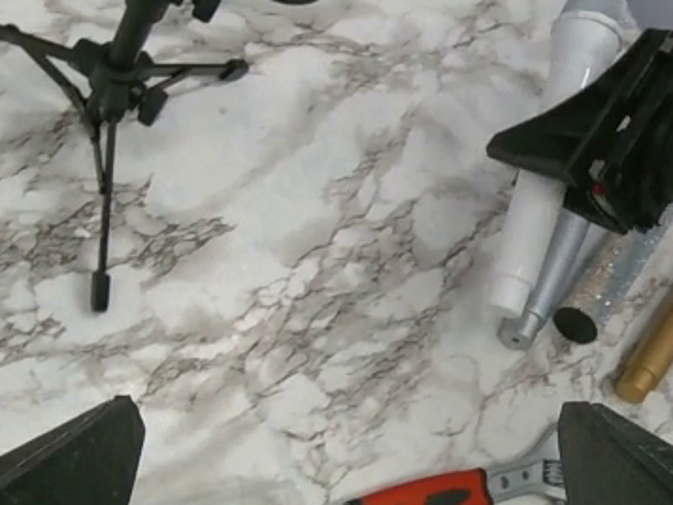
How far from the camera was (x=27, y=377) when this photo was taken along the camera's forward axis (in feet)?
1.270

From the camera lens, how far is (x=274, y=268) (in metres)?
0.481

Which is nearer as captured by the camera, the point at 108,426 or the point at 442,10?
the point at 108,426

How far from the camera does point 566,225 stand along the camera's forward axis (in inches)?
22.02

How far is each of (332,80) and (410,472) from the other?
0.946 ft

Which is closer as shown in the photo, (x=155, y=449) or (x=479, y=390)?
(x=155, y=449)

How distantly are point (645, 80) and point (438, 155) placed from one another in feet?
0.629

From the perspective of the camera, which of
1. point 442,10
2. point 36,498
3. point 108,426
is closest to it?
point 36,498

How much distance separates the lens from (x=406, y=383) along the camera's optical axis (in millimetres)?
499

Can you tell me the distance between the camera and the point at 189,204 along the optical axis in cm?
46.8

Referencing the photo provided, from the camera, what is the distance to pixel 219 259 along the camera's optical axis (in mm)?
465

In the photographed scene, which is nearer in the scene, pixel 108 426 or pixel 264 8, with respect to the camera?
pixel 108 426

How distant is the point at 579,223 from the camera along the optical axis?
571 mm

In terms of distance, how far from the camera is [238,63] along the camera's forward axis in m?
0.501

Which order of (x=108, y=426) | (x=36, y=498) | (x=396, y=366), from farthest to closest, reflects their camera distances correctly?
(x=396, y=366) → (x=108, y=426) → (x=36, y=498)

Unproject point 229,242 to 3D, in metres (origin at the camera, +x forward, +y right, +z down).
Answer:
(0.472, -0.067, -0.006)

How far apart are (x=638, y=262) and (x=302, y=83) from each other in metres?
0.317

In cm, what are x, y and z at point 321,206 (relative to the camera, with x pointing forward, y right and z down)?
(51.6, -1.0, -3.1)

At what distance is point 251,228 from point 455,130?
21.2cm

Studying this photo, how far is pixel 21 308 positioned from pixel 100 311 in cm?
3.9

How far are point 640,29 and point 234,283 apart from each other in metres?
0.618

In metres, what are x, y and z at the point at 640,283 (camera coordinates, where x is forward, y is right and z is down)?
(0.660, 0.278, 0.028)

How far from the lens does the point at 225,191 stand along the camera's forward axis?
0.483m
